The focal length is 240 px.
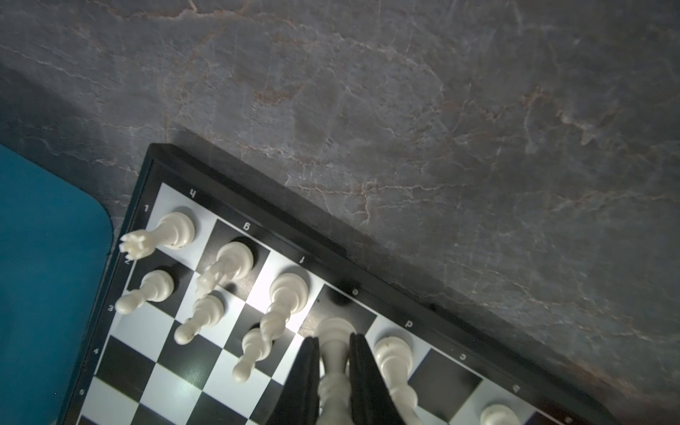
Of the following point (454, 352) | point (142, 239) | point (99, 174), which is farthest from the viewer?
point (99, 174)

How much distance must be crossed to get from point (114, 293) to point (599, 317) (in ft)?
0.88

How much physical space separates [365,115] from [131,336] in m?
0.18

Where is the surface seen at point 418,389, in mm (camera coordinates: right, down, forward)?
(46, 89, 126)

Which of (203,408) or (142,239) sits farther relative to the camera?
(203,408)

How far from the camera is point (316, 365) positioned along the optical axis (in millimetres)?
78

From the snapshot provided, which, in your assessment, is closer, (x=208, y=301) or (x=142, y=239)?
(x=142, y=239)

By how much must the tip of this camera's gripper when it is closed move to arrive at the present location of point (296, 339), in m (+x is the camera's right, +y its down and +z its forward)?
(-0.018, 0.014, 0.034)

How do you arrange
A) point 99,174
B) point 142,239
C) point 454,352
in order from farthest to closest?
point 99,174
point 454,352
point 142,239

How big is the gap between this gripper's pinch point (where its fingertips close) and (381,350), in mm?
37

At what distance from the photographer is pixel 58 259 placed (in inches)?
4.81

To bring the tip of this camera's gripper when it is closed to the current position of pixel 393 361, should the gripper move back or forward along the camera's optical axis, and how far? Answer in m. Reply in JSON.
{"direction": "forward", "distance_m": 0.019}

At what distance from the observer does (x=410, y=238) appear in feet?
0.43

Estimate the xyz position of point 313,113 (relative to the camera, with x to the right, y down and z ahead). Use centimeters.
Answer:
(-1.0, -4.8, 12.5)

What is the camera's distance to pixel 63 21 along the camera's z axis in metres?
0.13

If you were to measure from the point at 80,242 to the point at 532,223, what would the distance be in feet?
0.80

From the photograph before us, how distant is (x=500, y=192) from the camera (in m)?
0.12

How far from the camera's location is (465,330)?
0.425ft

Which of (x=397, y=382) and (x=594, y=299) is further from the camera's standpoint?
(x=594, y=299)

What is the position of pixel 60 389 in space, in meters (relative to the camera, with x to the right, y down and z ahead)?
(-0.184, 0.113, 0.160)

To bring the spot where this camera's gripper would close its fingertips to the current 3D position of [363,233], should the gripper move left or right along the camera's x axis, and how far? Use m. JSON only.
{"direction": "right", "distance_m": 0.018}

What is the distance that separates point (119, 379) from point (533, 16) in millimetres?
289

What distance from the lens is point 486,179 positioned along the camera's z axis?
122mm

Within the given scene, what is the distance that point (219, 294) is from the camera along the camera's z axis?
0.422 ft

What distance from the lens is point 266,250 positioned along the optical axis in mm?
122

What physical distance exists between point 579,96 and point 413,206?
0.09 metres

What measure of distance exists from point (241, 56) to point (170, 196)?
0.251 ft
